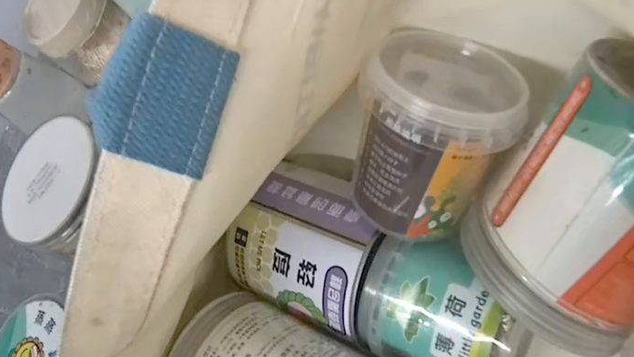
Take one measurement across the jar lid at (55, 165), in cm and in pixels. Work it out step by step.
Real size ≈ 8.1 cm
Edges: (26, 244), (73, 117)
Apparent size = √((73 − 26)² + (244 − 117)²) = 135 px
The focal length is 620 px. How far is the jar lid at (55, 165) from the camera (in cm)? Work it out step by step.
Depth = focal length × real size ÷ apparent size = 620 × 8.1 ÷ 135 = 37.2 cm
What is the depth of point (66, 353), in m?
0.196
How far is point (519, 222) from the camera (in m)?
0.238
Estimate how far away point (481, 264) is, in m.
0.251
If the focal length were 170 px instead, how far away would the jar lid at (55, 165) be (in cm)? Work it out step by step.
Depth = focal length × real size ÷ apparent size = 170 × 8.1 ÷ 135 = 10.2 cm
